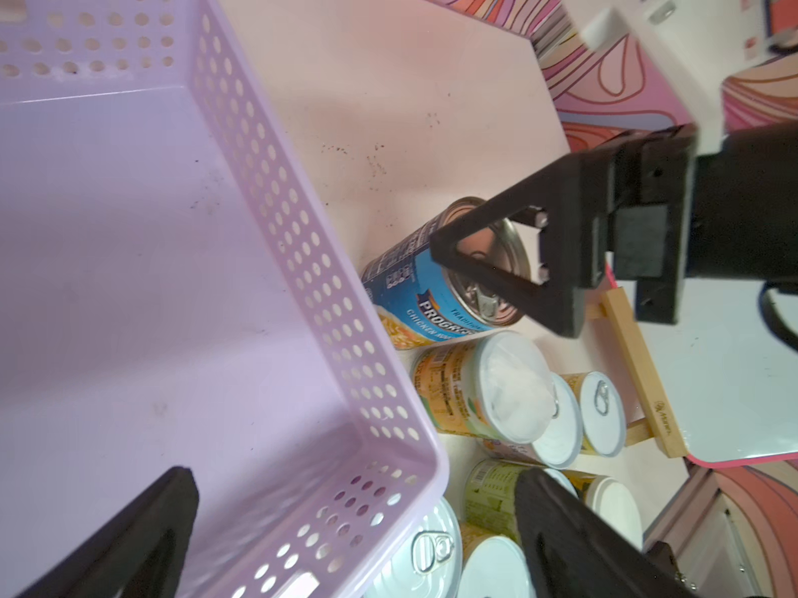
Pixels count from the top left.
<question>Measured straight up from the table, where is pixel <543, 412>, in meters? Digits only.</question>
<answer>0.083</answer>
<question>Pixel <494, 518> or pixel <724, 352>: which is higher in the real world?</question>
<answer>pixel <724, 352></answer>
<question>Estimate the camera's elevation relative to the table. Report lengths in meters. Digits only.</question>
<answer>0.250</answer>
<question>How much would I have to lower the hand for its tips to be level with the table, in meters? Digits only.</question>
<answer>0.157</answer>
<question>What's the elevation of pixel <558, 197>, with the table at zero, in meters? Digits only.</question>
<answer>0.184</answer>
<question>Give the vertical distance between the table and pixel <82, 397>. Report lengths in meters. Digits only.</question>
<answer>0.000</answer>
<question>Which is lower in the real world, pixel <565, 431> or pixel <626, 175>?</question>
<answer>pixel <565, 431></answer>
